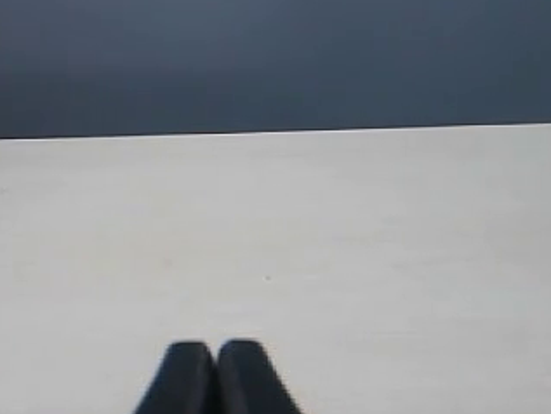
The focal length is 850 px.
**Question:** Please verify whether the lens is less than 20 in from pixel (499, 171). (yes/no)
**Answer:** no

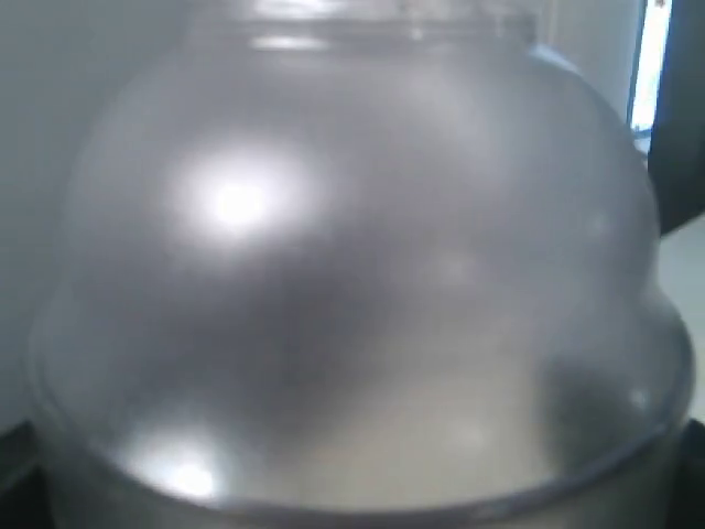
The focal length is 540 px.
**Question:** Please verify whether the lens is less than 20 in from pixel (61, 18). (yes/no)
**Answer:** no

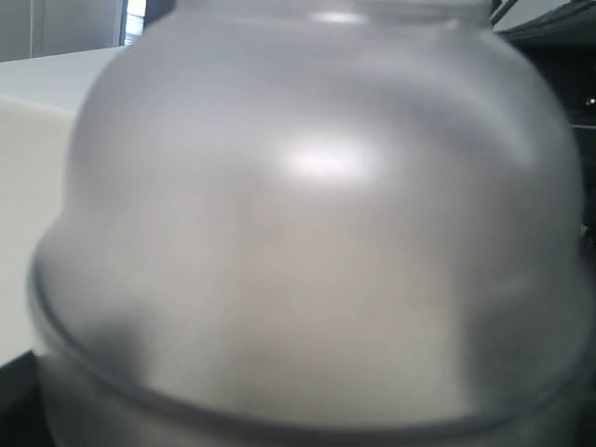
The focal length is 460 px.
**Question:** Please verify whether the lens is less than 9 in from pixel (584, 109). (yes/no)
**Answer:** yes

